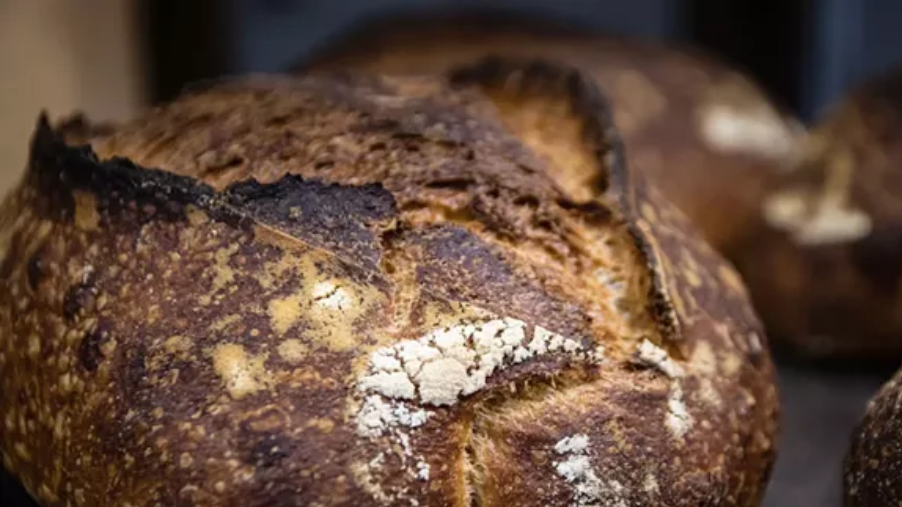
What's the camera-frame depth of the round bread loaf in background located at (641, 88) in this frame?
0.686 m

